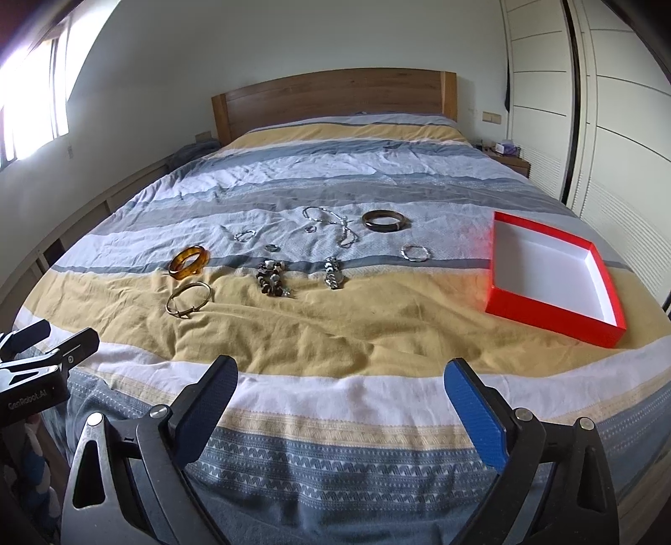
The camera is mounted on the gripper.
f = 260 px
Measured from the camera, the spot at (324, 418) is 0.18 meters away.
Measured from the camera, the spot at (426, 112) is 1.49 meters away.
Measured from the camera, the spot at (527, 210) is 0.45 meters away.
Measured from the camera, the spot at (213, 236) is 0.44 meters away.
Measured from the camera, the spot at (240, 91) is 1.45 meters away.
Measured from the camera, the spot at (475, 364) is 0.21 meters away.
